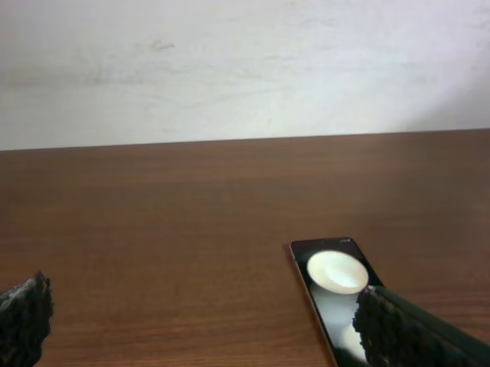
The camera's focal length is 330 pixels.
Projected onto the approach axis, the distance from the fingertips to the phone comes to 0.181 m.
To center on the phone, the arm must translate right.
